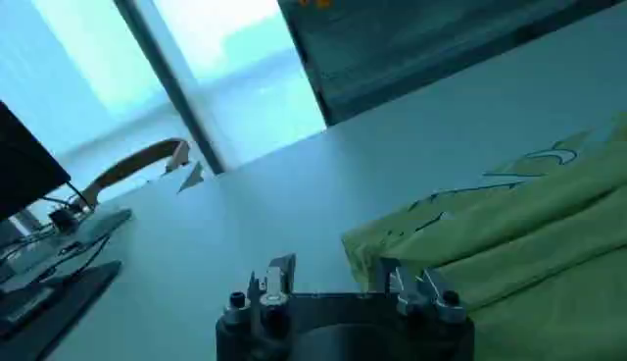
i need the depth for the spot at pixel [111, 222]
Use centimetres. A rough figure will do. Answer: 66 cm.
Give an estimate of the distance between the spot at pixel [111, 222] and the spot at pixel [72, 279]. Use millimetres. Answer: 218 mm.
